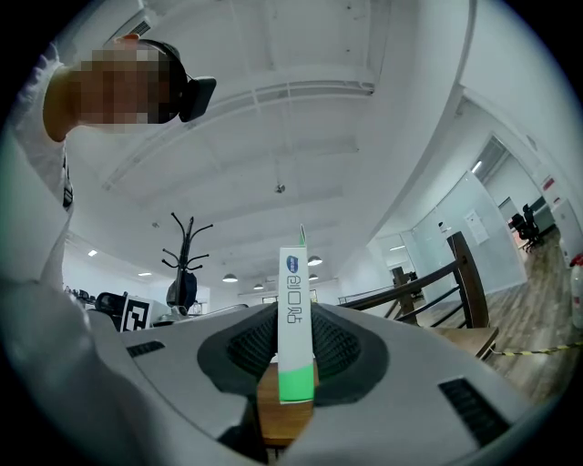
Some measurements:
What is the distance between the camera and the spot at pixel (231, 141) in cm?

234

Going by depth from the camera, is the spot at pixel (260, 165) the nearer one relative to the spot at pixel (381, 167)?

Nope.

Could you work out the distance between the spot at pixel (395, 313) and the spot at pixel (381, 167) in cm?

285

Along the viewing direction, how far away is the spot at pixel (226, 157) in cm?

262

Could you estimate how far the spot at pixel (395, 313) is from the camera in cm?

214

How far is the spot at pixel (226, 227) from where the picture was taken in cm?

446

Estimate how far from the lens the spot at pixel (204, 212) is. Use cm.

380

